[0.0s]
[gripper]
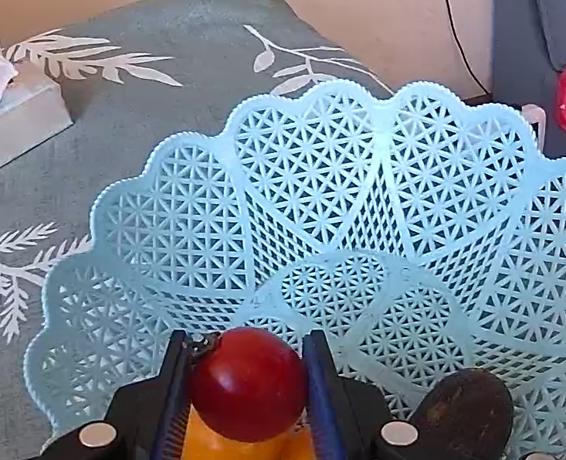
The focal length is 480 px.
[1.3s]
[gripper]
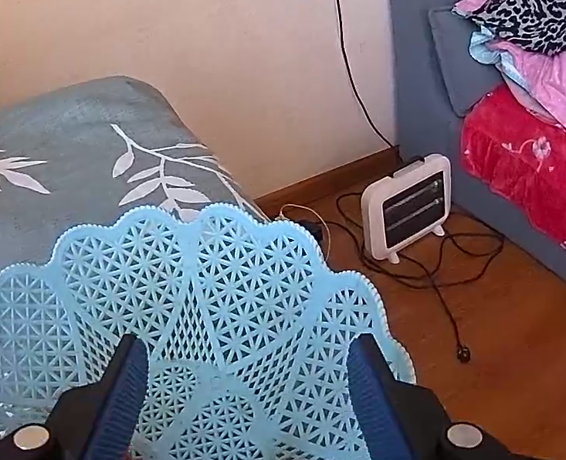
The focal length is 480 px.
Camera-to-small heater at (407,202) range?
Around 1.278 m
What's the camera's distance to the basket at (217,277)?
Around 0.230 m
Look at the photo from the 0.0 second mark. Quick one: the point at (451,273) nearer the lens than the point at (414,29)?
Yes
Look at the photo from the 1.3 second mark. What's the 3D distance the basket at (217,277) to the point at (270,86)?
Around 1.177 m
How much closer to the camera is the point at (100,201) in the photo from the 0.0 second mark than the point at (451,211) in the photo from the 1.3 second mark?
1.255 m
